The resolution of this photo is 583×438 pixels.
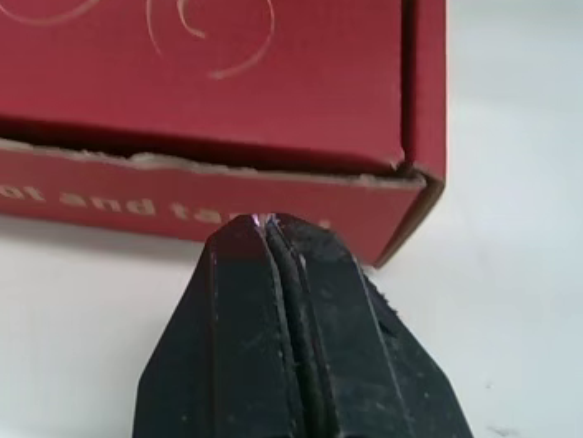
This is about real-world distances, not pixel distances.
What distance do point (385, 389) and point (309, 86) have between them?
6.7 centimetres

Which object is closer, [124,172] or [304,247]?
[304,247]

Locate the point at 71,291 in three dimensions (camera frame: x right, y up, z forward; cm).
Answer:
(-4.8, -1.6, 13.8)

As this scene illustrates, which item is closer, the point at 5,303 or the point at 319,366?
the point at 319,366

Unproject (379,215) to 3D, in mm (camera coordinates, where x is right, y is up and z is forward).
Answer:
(15, 1, 121)

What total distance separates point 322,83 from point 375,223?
0.03 meters

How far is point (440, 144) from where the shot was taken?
112 mm

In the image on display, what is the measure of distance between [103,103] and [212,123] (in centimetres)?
2.0

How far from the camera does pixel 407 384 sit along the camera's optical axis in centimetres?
6.5

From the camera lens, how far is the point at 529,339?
0.15 m

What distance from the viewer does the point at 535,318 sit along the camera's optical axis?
148 millimetres

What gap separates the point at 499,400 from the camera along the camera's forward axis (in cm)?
13.9

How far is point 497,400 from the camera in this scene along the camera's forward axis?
5.47 inches

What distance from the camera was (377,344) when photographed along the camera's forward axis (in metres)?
0.07

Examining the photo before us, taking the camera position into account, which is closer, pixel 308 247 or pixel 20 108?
pixel 308 247

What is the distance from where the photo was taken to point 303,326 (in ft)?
0.23

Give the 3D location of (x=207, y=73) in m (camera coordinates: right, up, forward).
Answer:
(-0.016, 0.027, 0.117)

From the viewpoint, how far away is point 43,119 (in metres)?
0.11

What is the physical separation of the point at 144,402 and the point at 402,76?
0.259ft

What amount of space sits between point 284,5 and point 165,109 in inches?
1.36
